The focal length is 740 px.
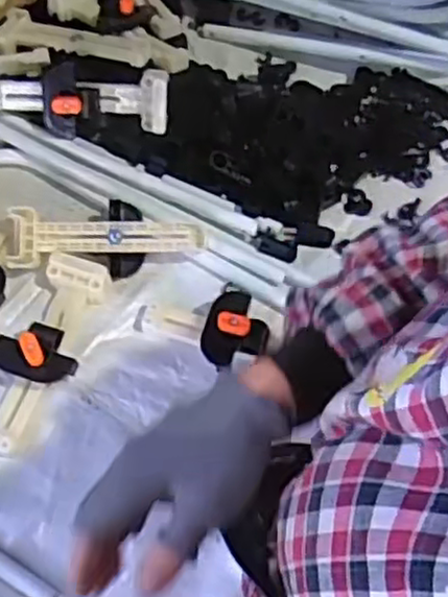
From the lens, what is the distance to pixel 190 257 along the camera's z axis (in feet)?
2.49

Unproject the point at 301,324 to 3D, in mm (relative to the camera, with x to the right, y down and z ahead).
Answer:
(44, 14, 429)

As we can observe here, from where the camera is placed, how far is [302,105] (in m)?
0.85

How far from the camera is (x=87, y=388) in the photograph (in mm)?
706

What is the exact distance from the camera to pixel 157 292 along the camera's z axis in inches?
29.75

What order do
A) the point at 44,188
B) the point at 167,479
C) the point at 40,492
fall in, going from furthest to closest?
1. the point at 44,188
2. the point at 40,492
3. the point at 167,479

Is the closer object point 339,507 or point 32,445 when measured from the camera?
point 339,507

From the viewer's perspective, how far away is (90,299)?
0.74 m

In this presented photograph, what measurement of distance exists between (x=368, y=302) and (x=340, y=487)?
0.488ft

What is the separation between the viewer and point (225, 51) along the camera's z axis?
0.92 m

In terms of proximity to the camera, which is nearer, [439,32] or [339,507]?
[339,507]

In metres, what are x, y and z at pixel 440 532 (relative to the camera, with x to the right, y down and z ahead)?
(0.064, 0.069, 0.225)

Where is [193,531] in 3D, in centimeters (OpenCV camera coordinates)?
(-1.6, 12.1, 39.0)

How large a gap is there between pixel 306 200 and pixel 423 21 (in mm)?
276

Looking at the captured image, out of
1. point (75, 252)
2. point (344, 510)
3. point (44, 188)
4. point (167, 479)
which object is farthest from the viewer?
point (44, 188)

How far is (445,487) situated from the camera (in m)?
0.24

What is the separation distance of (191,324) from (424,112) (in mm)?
393

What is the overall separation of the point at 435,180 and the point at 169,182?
11.74 inches

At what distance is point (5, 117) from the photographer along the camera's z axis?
81.8 cm

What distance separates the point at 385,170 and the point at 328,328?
1.592 feet

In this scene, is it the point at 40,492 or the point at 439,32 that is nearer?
the point at 40,492

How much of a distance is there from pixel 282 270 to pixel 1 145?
1.149 ft

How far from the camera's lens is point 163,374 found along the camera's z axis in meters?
0.71
